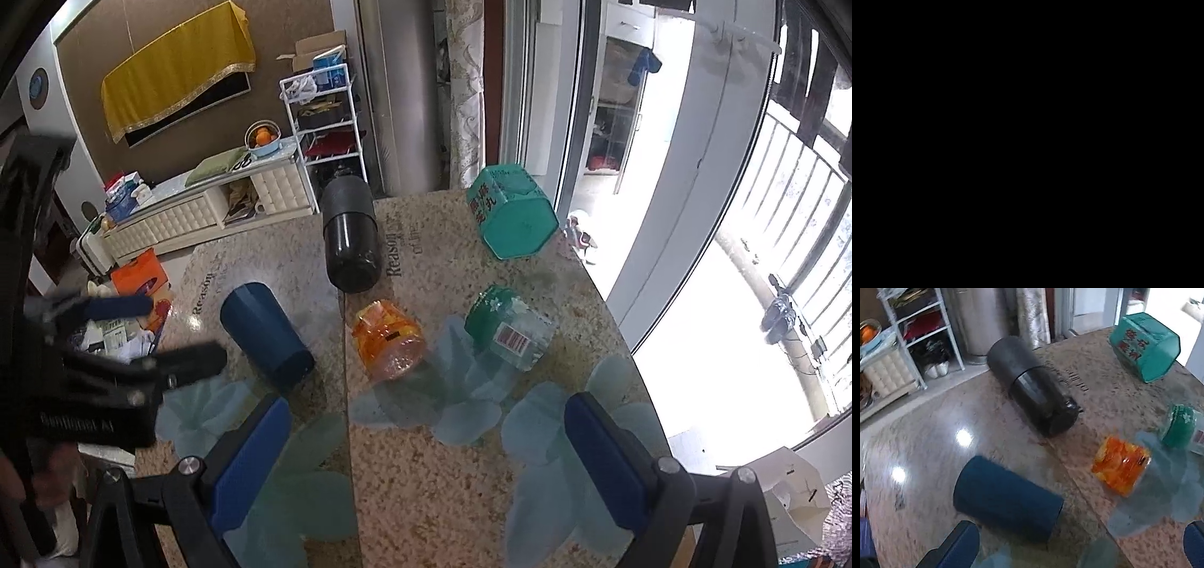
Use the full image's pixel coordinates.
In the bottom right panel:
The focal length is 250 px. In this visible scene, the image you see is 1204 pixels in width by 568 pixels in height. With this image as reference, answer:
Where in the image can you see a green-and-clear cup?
[1190,429]

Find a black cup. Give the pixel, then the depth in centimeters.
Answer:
(1033, 387), 33.4 centimeters

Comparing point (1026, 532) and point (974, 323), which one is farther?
point (974, 323)

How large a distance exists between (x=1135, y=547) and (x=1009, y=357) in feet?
1.061

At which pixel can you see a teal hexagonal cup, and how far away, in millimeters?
(1147, 347), 346 millimeters

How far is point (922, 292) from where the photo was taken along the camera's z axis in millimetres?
1178

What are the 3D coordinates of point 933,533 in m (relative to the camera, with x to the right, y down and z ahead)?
(-0.146, 0.139, 0.303)

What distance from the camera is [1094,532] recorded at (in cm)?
27.6

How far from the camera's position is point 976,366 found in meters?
1.677

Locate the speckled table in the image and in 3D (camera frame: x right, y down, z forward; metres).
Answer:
(1150, 547), at (0.143, 0.148, 0.251)

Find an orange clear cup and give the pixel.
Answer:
(1121, 470)

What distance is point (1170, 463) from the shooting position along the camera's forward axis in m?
0.313

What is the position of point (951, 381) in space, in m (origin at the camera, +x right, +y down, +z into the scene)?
(-0.564, -0.323, 1.623)

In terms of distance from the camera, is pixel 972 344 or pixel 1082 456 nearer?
pixel 1082 456

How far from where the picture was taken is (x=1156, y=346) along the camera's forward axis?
33.8 cm

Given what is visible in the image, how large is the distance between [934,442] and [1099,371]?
1.040ft

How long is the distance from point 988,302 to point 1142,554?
1546mm

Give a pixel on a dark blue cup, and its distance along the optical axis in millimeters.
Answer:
(1007,503), 249 millimeters

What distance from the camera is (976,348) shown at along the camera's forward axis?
5.362ft

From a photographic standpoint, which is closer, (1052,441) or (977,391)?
(1052,441)

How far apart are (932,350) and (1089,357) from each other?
55.56 inches

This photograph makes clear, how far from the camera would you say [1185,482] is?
29.2 cm

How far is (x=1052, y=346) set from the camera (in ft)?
1.614
